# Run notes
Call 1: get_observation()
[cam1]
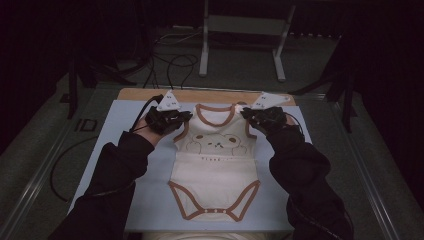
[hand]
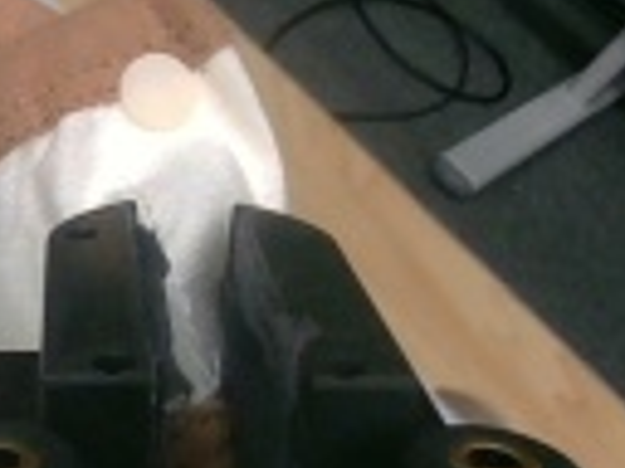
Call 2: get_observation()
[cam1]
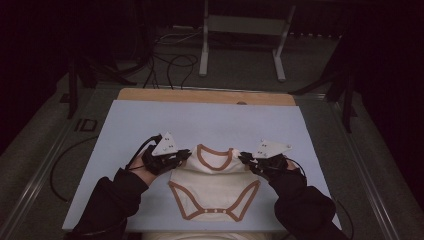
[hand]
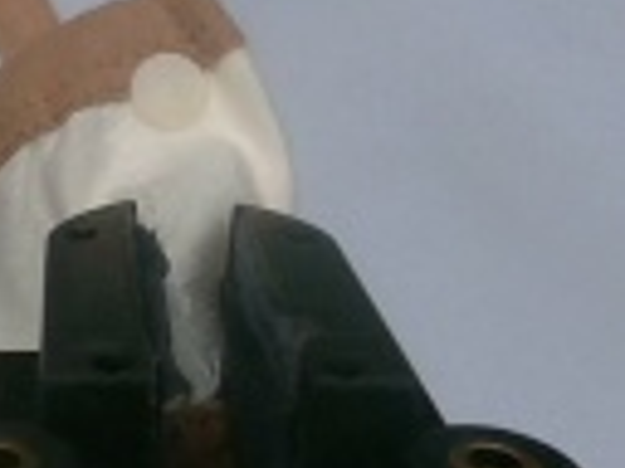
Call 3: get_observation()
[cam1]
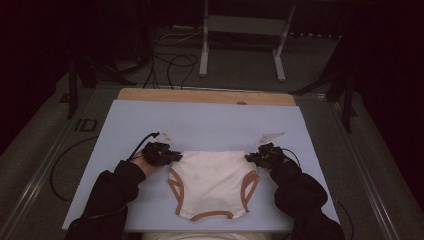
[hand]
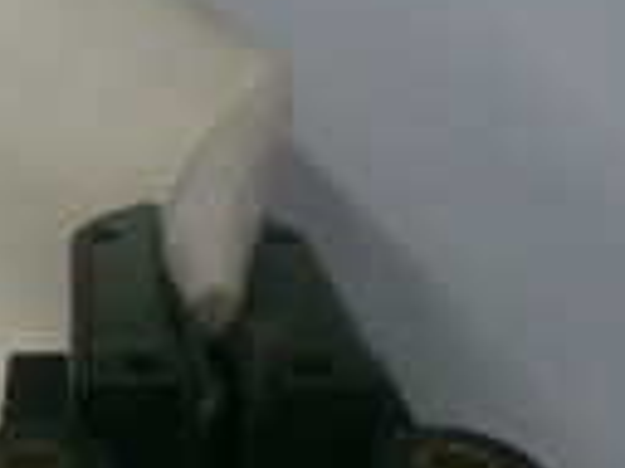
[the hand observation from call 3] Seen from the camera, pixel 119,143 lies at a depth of 5 inches.
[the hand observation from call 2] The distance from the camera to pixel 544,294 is 12 inches.
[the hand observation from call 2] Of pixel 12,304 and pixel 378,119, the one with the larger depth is pixel 378,119.
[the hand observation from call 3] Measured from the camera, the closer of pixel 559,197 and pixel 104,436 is pixel 104,436.
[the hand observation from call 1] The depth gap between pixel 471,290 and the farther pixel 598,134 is 52 inches.
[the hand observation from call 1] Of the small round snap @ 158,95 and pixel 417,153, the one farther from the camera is pixel 417,153.
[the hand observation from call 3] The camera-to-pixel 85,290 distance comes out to 3 inches.
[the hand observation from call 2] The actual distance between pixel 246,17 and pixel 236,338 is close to 10 inches.
